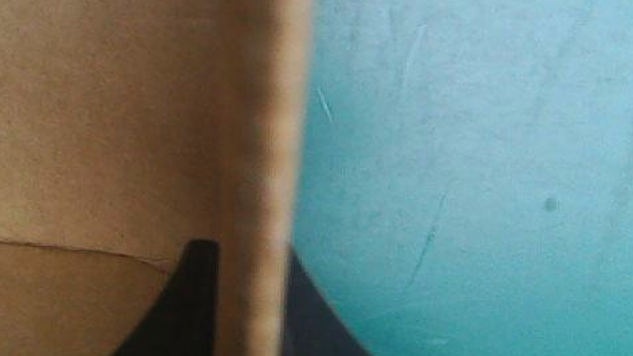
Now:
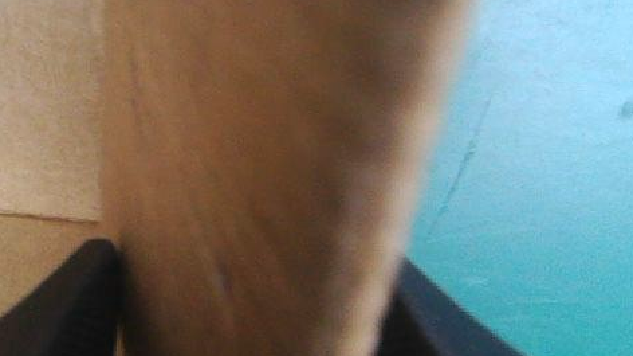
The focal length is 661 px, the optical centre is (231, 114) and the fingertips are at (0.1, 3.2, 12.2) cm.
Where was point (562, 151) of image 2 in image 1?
[502, 235]
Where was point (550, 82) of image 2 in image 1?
[491, 182]
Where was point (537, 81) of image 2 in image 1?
[481, 180]
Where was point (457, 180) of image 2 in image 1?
[422, 257]
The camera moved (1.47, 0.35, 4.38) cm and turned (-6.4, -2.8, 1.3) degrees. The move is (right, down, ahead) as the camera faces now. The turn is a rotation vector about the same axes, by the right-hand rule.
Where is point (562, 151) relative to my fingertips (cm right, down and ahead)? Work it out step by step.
Match in image 1: (502, 235)
Lens distortion: small
Corrected for the turn = (502, 235) rotated by (6.4, 2.8, -1.3) degrees = (538, 155)
Disparity in x = 538 - 562 = -24 px
Pixels from centre = 538 - 231 = 307 px
Depth = (focal length × move right - pixels from centre × move ahead) / disparity = (661 × 1.47 - 307 × 4.38) / (-24) = (971.67 - 1344.66) / (-24) = -372.99 / (-24) = 15.5 cm
Right of the camera = (x - centre x) × depth / focal length = (562 - 231) × 15.5 / 661 = 7.8 cm
Down from the camera = (y - centre y) × depth / focal length = (151 - 114) × 15.5 / 661 = 0.9 cm
Offset = (right, down, depth) - fingertips = (7.8, 0.9, 15.5) - (0.1, 3.2, 12.2) = (7.7, -2.3, 3.3) cm
If I closed now, would that point be between the fingertips? no
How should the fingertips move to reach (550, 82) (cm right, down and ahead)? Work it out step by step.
Match in image 1: (491, 182)
Lens distortion: small
Corrected for the turn = (491, 182) rotated by (6.4, 2.8, -1.3) degrees = (528, 102)
Disparity in x = 528 - 550 = -22 px
Pixels from centre = 528 - 231 = 297 px
Depth = (focal length × move right - pixels from centre × move ahead) / disparity = (661 × 1.47 - 297 × 4.38) / (-22) = (971.67 - 1300.86) / (-22) = -329.19 / (-22) = 15.0 cm
Right of the camera = (x - centre x) × depth / focal length = (550 - 231) × 15.0 / 661 = 7.2 cm
Down from the camera = (y - centre y) × depth / focal length = (82 - 114) × 15.0 / 661 = -0.7 cm
Offset = (right, down, depth) - fingertips = (7.2, -0.7, 15.0) - (0.1, 3.2, 12.2) = (7.1, -3.9, 2.8) cm
If I closed now, would that point be between the fingertips? no
